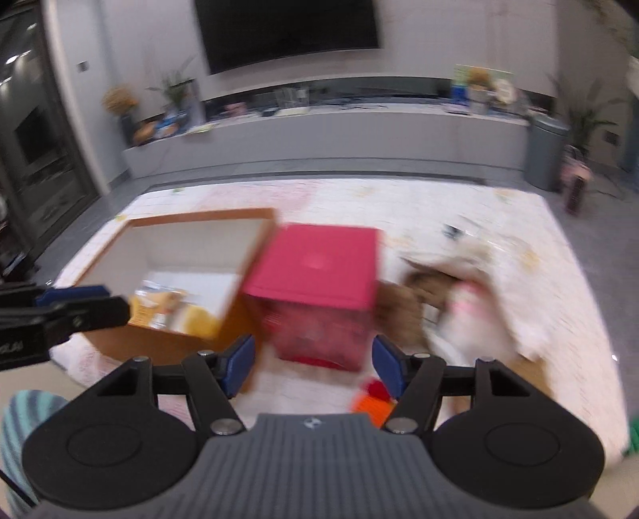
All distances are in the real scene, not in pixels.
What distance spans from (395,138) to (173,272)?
1.506m

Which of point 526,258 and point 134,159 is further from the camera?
point 134,159

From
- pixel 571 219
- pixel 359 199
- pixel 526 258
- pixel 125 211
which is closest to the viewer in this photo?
pixel 526 258

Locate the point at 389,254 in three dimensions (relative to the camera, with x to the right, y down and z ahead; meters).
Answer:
(0.113, -0.024, 0.455)

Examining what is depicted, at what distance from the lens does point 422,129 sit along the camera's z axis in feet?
4.885

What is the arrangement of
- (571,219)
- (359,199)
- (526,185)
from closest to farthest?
(359,199) → (571,219) → (526,185)

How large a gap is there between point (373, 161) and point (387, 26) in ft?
2.878

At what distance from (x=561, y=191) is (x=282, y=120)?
171.7 cm

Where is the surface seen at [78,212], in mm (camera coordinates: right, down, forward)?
(-2118, -514, 1992)

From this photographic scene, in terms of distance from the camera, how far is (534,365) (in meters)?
0.247

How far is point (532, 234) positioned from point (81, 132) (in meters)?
2.929

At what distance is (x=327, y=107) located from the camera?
1.677 metres

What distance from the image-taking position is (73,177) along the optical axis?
189.1 cm

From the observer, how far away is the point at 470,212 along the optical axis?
0.509 meters

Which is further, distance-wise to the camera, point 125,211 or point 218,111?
point 218,111

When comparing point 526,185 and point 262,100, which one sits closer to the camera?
point 526,185

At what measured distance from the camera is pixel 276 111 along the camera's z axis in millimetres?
1742

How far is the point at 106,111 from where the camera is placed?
6.215ft

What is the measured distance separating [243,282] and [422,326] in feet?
0.641

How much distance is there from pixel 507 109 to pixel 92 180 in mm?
3267

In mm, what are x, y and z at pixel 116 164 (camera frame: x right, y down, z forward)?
(-1860, -976, 2184)

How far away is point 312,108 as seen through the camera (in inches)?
66.42

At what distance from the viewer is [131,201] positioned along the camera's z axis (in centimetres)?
189.7
